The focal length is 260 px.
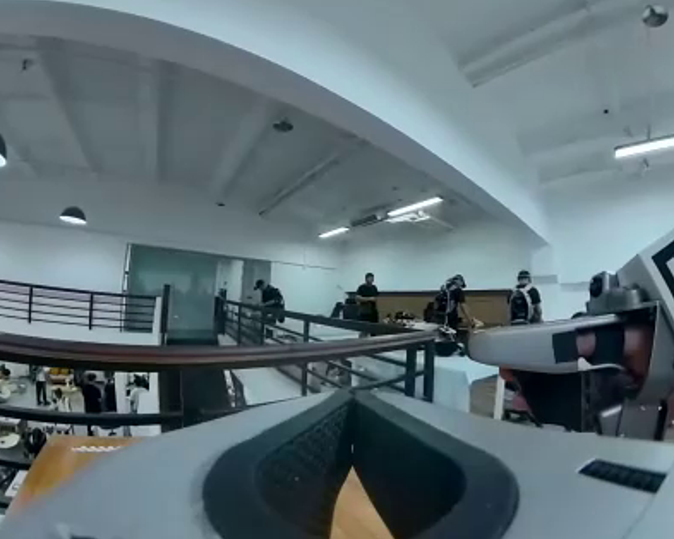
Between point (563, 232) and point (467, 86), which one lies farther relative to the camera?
point (563, 232)

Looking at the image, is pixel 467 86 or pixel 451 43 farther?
pixel 467 86

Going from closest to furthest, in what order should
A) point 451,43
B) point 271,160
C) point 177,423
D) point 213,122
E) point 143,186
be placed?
point 177,423 < point 451,43 < point 213,122 < point 271,160 < point 143,186

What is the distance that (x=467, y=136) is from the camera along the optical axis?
214.2cm

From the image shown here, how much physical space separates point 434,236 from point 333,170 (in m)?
2.921

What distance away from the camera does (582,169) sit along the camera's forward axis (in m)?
3.270

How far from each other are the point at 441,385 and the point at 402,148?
67.33 inches

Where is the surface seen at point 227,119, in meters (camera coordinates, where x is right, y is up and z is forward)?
(-1.691, 2.280, 3.489)

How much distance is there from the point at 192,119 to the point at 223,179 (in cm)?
207.6

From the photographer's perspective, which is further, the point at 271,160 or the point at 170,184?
the point at 170,184

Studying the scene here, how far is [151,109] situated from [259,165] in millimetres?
2241

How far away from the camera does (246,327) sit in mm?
5008

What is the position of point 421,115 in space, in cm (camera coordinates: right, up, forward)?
(60.8, 113.0, 168.0)

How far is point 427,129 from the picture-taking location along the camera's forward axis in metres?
1.703

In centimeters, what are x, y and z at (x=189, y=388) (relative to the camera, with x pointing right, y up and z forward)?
(-50.3, -40.5, 78.0)

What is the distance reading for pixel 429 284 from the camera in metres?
6.068

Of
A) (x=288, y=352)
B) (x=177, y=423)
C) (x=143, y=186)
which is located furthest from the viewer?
(x=143, y=186)

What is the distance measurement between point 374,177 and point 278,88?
3983 mm

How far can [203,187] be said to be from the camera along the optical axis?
591.1 centimetres

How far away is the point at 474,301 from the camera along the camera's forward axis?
5.323m

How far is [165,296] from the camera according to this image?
585.9 cm

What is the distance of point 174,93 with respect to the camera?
2.837 m

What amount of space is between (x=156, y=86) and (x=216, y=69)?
9.375ft
